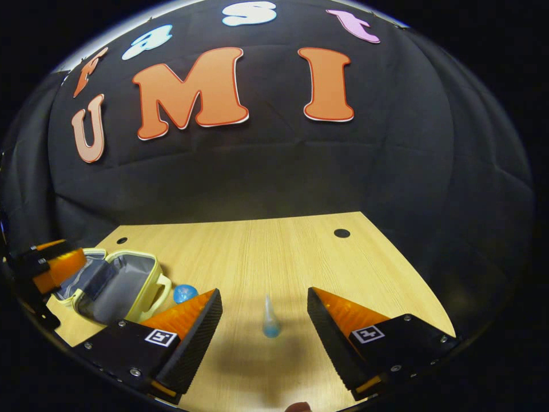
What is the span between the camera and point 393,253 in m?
0.437

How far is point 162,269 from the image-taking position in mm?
427

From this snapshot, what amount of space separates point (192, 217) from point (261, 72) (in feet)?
2.016

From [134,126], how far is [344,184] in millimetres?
758

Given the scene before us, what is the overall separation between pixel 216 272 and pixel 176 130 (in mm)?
478

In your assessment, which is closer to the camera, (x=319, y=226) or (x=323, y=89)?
(x=323, y=89)

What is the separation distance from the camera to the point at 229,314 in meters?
0.303

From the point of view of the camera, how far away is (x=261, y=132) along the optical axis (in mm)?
493

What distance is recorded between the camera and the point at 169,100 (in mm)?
390

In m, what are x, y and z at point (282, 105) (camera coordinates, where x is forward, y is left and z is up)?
(0.447, -0.030, 0.324)

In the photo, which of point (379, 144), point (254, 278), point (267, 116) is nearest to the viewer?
point (254, 278)

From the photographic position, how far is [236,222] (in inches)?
25.82

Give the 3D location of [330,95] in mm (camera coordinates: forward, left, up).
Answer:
(432, -173, 369)

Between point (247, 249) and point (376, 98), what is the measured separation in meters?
0.688

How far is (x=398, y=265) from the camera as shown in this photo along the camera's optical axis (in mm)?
385

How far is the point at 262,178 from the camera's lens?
22.89 inches

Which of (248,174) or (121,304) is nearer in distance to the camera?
(121,304)
